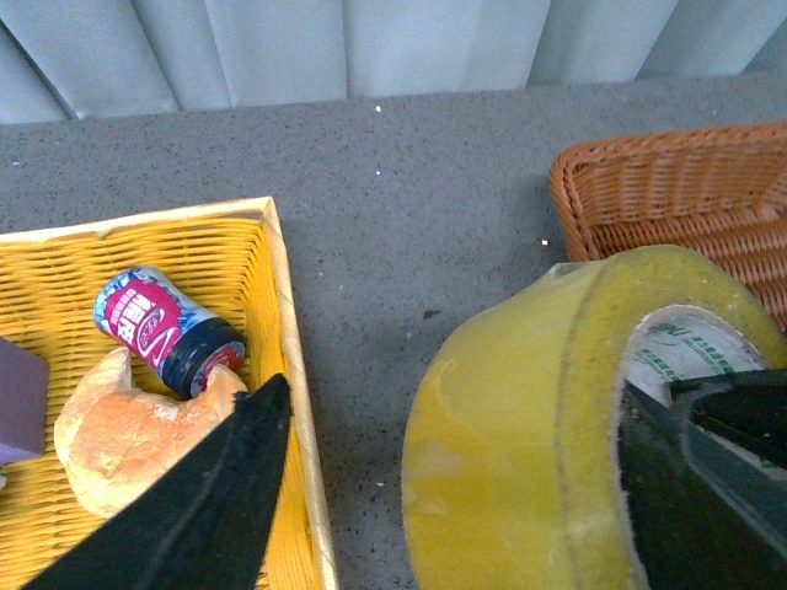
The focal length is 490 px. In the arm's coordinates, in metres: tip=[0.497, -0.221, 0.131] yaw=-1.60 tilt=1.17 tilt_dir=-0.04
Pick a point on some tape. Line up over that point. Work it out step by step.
Tape: pixel (514, 503)
Going straight down, the gripper lands at: (391, 562)
Error right in the picture: about 0.010 m
Error up in the picture: about -0.024 m (as if seen from straight overhead; perspective puts the point's pixel above the landing spot)
Picture right, in the arm's axes = (cos(yaw), sin(yaw)) = (cos(-1.60), sin(-1.60)) = (-0.029, -1.000)
Picture up, in the arm's axes = (-sin(yaw), cos(yaw)) = (1.000, -0.029)
Move = error right * picture right + error up * picture up = 0.010 * (-0.029, -1.000) + (-0.024) * (1.000, -0.029) = (-0.024, -0.009) m
Target = tip + move = (0.497, -0.221) + (-0.024, -0.009) = (0.473, -0.230) m
Length of the move = sqrt((-0.024)^2 + (-0.009)^2) = 0.026 m
Lined up before moving (within 0.02 m)? 0.026 >= 0.02, so no
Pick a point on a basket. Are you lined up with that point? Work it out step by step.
Basket: pixel (219, 251)
Going straight down, the gripper lands at: (391, 562)
Error right in the picture: about -0.112 m
Error up in the picture: about 0.161 m
Picture right, in the arm's axes = (cos(yaw), sin(yaw)) = (cos(-1.60), sin(-1.60)) = (-0.029, -1.000)
Picture up, in the arm's axes = (-sin(yaw), cos(yaw)) = (1.000, -0.029)
Move = error right * picture right + error up * picture up = -0.112 * (-0.029, -1.000) + 0.161 * (1.000, -0.029) = (0.164, 0.107) m
Target = tip + move = (0.497, -0.221) + (0.164, 0.107) = (0.661, -0.114) m
Length of the move = sqrt(0.164^2 + 0.107^2) = 0.196 m
Lined up (within 0.02 m)? 0.196 >= 0.02, so no
